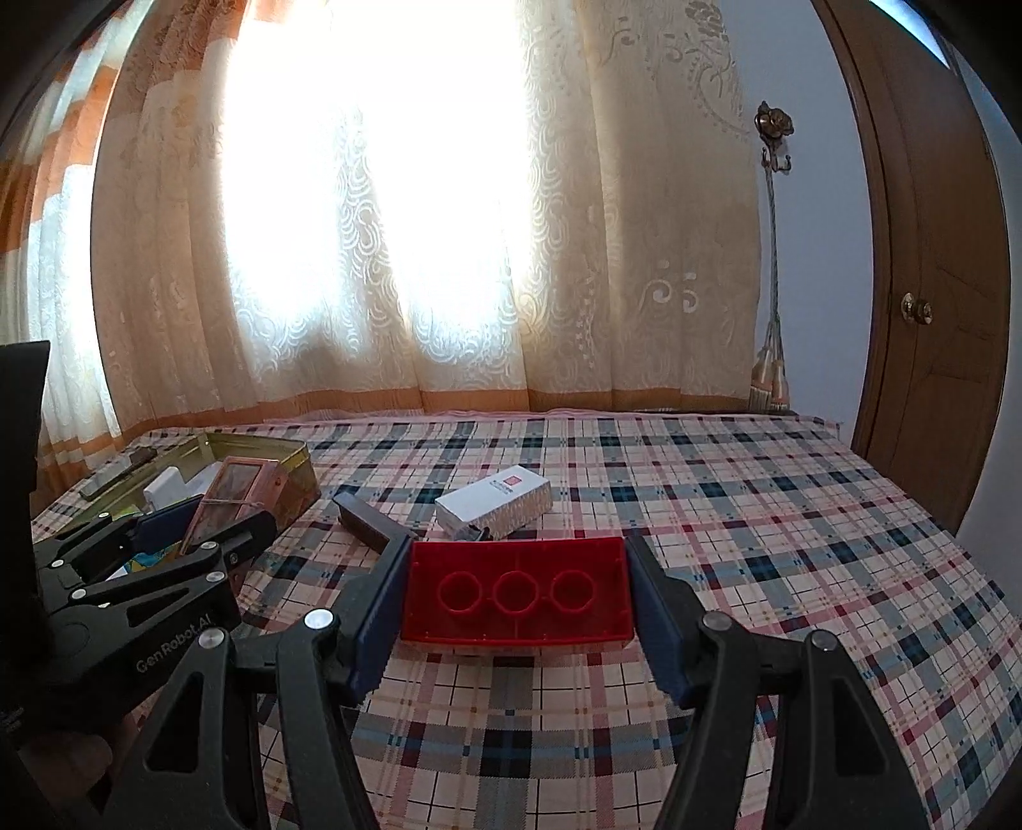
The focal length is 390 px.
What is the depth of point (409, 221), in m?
0.409
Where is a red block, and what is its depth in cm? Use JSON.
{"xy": [548, 592], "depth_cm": 10.2}
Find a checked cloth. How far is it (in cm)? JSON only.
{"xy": [785, 531], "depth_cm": 25.1}
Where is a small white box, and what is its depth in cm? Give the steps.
Position in the image: (512, 497)
Edge pixels: (443, 528), (549, 484)
Apparent size = sqrt((549 - 443)^2 + (528 - 484)^2) = 115 px
True size: about 8.4 cm
Distance = focal length * true size / apparent size = 390 * 8.4 / 115 = 28.5 cm
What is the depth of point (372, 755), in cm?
12.4
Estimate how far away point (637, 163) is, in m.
0.356
